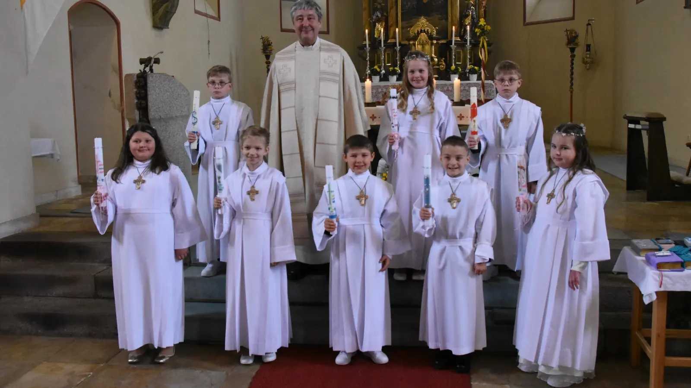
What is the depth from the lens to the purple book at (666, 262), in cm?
330.5
